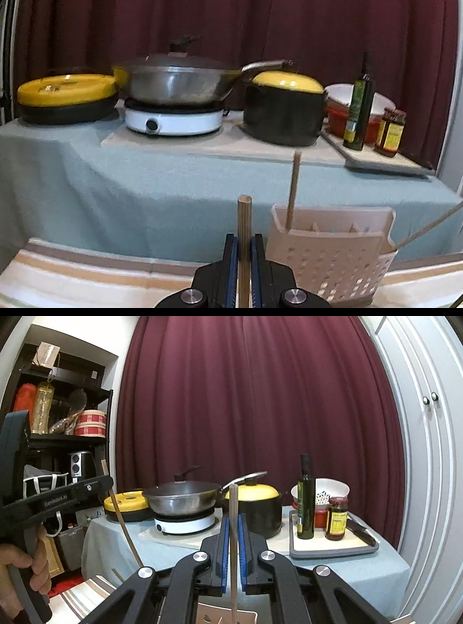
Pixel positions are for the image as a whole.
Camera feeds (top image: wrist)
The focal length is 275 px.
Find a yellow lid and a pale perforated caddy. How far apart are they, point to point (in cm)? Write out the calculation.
Yellow lid: at (289, 82), depth: about 61.3 cm
Pale perforated caddy: at (334, 257), depth: about 31.2 cm
Difference in the image plane: about 32.0 cm
Depth difference = 61.3 - 31.2 = 30.1 cm
Distance = sqrt(difference in the image plane^2 + depth difference^2) = sqrt(32.0^2 + 30.1^2) = 43.9 cm
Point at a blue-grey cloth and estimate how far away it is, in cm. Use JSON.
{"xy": [138, 186], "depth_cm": 50.2}
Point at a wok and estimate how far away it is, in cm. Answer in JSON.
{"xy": [178, 84], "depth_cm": 52.8}
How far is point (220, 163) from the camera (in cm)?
57.1
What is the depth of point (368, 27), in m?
0.864
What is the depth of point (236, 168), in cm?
56.8
